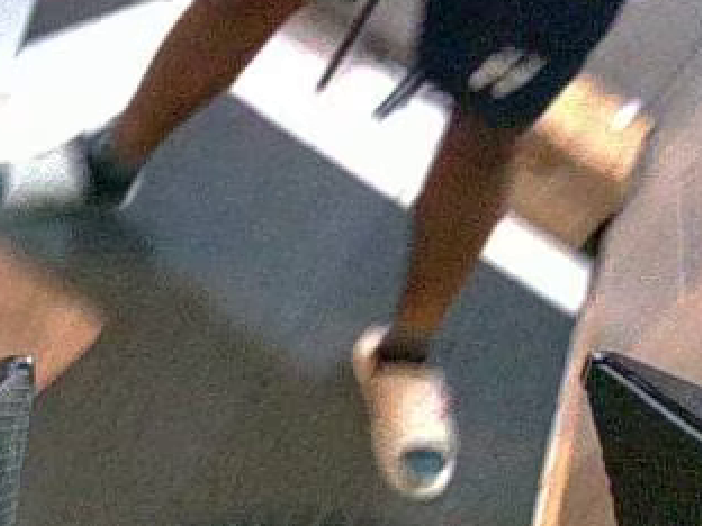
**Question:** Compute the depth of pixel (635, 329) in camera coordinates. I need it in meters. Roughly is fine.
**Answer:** around 1.40 meters

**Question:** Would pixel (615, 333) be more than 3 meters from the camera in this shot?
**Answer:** no

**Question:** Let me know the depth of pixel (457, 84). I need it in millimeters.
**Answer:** around 998 millimeters

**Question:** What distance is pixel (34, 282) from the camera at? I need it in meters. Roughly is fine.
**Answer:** around 1.12 meters

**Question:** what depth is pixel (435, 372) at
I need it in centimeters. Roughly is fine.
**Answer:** around 128 centimeters

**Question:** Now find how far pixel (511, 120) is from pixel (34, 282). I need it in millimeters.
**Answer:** around 610 millimeters

